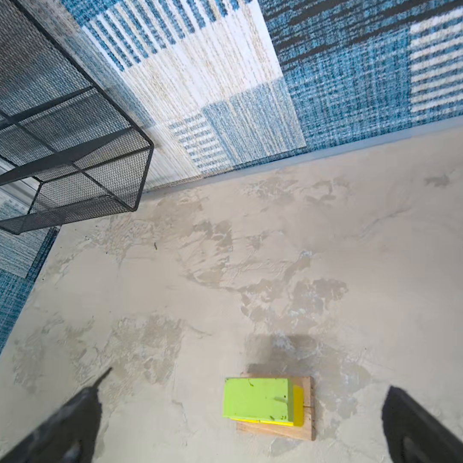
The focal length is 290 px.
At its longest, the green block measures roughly 61 mm.
